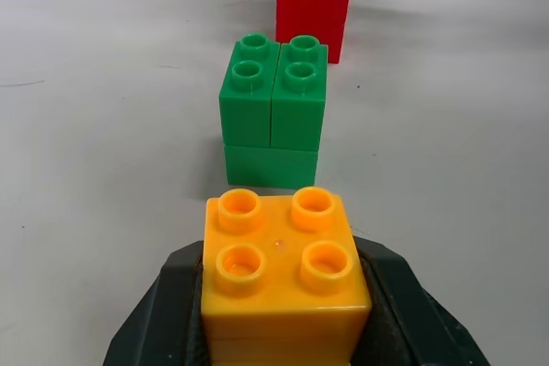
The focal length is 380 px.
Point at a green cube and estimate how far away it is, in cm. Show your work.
Location: (245, 91)
Endpoints: (222, 87), (272, 92)
Size in the image = sqrt((272 - 222)^2 + (92 - 87)^2) = 50 px
Actual size: about 1.4 cm
Distance from the camera = focal length * actual size / size in the image = 380 * 1.4 / 50 = 10.6 cm
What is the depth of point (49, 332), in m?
0.096
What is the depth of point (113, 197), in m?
0.125
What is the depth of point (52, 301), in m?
0.102
